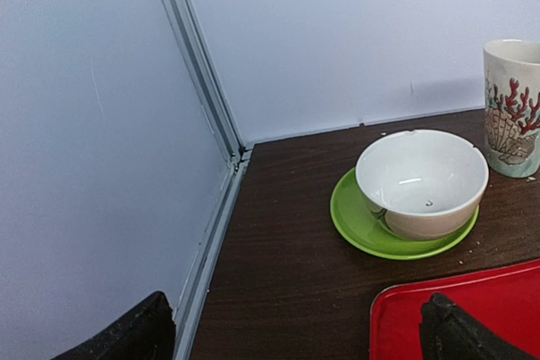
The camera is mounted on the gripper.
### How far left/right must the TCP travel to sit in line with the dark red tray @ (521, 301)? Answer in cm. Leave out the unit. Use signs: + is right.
18.1

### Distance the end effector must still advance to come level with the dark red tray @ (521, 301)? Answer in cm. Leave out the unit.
5.0

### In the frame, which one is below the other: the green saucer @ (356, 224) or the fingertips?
the fingertips

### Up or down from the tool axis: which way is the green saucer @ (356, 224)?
down

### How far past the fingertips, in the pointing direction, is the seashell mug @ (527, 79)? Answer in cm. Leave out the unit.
16.2

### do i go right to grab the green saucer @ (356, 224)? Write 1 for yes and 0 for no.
1

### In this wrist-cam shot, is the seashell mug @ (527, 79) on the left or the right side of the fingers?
right

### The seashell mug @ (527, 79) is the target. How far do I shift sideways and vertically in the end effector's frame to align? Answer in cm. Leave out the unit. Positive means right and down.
21.3, -6.5

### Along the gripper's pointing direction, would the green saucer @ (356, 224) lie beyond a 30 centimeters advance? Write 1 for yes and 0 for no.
0

